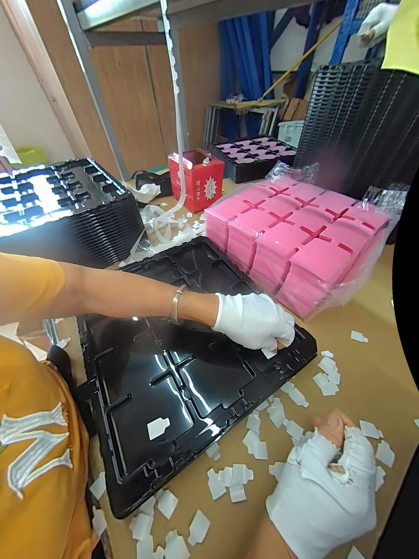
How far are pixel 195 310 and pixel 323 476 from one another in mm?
207

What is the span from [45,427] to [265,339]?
267 millimetres

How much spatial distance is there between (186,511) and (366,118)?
0.760 metres

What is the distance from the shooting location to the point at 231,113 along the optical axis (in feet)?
6.846

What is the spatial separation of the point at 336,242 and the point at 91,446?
1.676 feet

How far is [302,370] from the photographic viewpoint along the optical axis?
0.322 metres

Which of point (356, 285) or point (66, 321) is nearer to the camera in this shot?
point (356, 285)

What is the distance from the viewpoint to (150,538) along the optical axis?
21.4 cm

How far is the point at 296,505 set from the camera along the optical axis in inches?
6.80

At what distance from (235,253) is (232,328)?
242mm

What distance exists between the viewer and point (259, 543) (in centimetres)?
17.7

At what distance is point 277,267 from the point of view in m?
0.379

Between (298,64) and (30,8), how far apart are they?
6.083 feet

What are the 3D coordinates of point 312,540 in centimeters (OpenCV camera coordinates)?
(8.7, 22.0, 16.1)

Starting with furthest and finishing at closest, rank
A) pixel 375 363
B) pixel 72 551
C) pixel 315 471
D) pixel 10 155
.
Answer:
pixel 10 155
pixel 375 363
pixel 72 551
pixel 315 471

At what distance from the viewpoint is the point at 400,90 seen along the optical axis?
0.358 m

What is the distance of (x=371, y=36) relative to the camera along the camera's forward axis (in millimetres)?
491

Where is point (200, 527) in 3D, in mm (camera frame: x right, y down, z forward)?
(-10, 281, 215)

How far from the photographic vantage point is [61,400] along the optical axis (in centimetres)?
23.7

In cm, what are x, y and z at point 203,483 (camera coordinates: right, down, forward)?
(-0.8, 25.8, 24.0)

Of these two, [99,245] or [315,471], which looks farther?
[99,245]

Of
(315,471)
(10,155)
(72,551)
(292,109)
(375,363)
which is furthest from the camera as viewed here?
(292,109)

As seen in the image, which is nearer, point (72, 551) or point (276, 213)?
point (72, 551)
